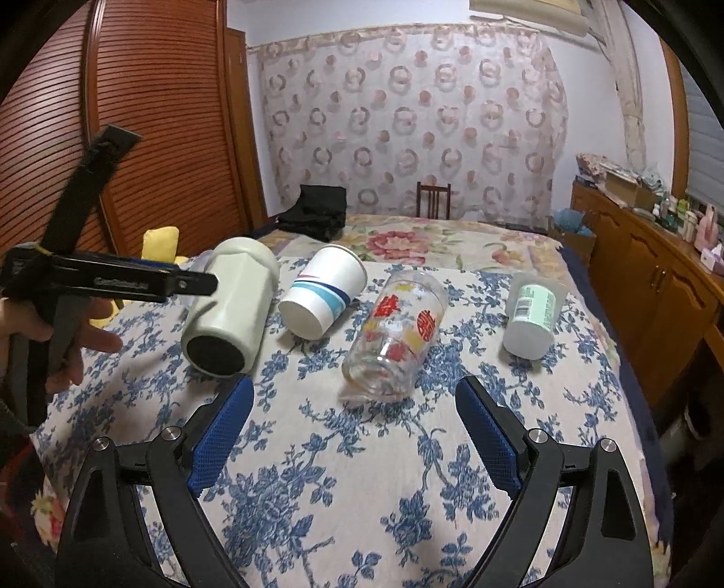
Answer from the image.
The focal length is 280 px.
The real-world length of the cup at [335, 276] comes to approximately 10.3 centimetres.
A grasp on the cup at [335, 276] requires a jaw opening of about 5.6 centimetres.
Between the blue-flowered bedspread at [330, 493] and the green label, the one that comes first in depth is the blue-flowered bedspread.
